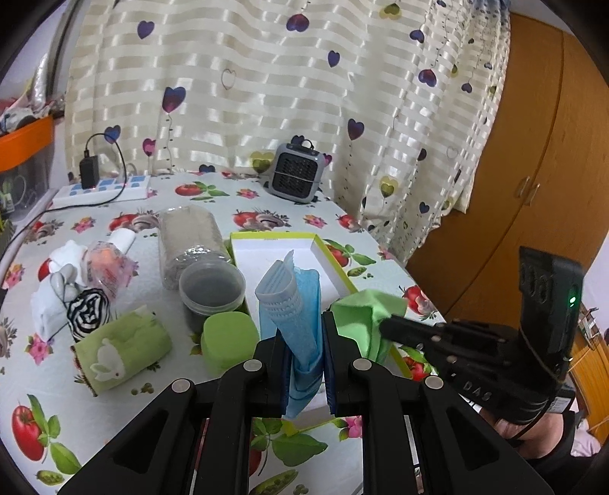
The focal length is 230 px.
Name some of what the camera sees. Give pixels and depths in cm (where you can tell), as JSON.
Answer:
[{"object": "clear jar", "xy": [190, 243]}, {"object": "striped ball", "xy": [89, 312]}, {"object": "grey heater", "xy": [299, 175], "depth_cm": 52.0}, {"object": "tub", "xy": [211, 286], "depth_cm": 22.1}, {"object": "blue face mask", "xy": [292, 300], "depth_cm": 7.9}, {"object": "rabbit", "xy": [121, 350], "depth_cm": 15.9}]

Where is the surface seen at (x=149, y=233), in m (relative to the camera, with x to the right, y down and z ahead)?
(-0.258, -0.043, 0.328)

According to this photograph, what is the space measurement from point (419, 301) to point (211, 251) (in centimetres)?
35.1

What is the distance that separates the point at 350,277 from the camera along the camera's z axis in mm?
388

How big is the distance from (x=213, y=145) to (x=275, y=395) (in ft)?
1.96

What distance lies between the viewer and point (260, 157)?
0.60m

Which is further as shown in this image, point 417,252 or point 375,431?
point 417,252

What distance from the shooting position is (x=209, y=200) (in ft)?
1.51

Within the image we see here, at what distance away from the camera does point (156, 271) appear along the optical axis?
27.8 cm

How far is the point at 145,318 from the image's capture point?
190 mm

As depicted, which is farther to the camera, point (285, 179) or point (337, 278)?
point (285, 179)

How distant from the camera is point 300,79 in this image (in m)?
0.47

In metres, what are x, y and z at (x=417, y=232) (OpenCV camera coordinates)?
(0.491, -0.114, 0.930)

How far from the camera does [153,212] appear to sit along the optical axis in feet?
1.23

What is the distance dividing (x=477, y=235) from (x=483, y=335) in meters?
0.89

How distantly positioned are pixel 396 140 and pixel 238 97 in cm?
48.4

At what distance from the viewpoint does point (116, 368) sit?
0.476 feet

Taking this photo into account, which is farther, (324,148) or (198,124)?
(324,148)
